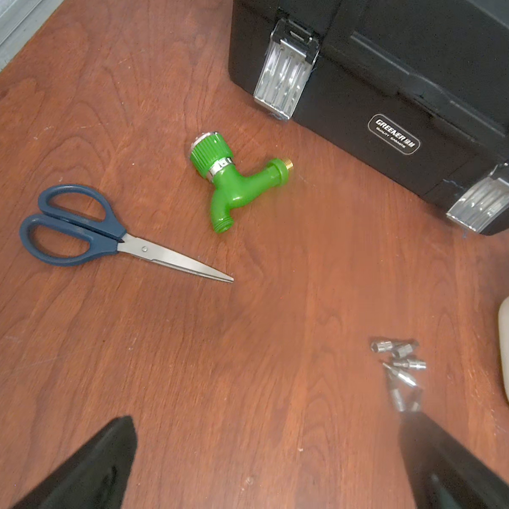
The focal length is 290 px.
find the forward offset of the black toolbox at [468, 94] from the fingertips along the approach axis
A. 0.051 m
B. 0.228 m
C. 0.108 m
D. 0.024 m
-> B. 0.228 m
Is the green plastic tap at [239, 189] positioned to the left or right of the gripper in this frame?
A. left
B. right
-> A. left
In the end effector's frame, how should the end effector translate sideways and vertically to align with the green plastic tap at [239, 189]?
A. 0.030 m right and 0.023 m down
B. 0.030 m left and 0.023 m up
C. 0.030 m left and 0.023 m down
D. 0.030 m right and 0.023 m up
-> B. 0.030 m left and 0.023 m up
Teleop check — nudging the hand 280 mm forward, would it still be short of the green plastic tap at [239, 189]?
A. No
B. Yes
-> A. No
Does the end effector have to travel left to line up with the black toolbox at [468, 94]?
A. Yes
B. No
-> B. No
